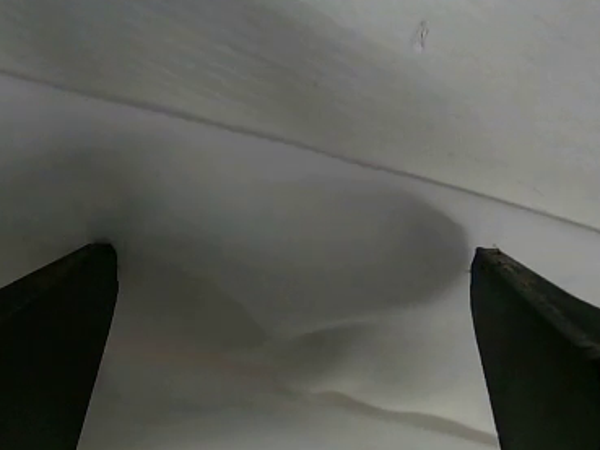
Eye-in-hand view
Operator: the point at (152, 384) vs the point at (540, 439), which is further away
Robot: the point at (152, 384)
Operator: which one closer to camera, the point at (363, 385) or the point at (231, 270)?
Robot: the point at (231, 270)
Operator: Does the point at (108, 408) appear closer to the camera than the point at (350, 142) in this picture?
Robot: no
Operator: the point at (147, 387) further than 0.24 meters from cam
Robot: no
